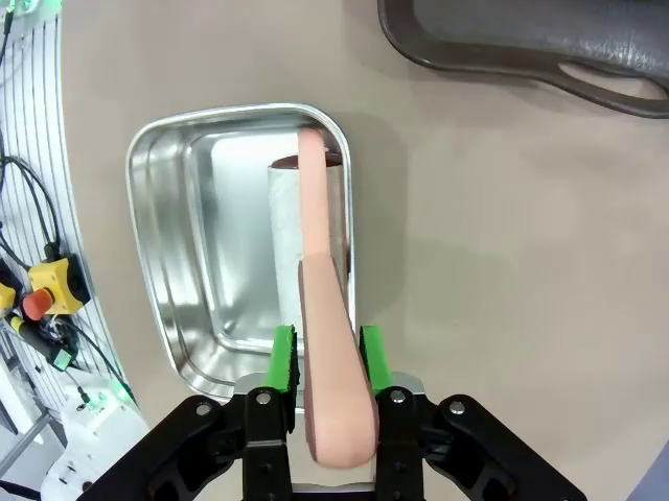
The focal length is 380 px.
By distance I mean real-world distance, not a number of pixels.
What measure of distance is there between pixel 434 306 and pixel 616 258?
137 mm

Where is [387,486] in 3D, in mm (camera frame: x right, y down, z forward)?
(11, 50, 72)

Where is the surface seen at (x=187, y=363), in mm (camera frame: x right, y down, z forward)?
(-104, 74, 245)

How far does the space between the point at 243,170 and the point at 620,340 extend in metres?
0.31

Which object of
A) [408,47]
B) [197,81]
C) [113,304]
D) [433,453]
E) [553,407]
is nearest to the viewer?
[433,453]

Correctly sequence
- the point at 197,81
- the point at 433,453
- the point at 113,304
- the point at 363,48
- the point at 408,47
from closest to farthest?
1. the point at 433,453
2. the point at 408,47
3. the point at 363,48
4. the point at 197,81
5. the point at 113,304

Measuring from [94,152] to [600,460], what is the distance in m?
0.55

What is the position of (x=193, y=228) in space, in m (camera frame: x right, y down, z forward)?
(-0.098, -0.020, 0.249)

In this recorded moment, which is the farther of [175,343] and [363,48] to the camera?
[175,343]

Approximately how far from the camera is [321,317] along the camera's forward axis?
12.8cm

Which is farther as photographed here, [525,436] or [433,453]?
[525,436]

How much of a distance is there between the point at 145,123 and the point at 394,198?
181mm

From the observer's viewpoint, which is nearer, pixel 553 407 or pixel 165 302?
pixel 165 302

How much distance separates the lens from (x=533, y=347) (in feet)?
0.81

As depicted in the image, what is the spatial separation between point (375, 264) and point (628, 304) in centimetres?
19.7

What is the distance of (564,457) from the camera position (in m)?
0.28

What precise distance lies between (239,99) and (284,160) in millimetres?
62

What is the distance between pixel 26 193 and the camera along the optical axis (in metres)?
0.45

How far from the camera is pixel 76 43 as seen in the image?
21.7 centimetres

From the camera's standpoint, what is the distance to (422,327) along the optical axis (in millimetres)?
256

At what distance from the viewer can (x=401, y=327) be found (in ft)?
0.85

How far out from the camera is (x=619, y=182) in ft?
0.64

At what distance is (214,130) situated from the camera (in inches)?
8.71
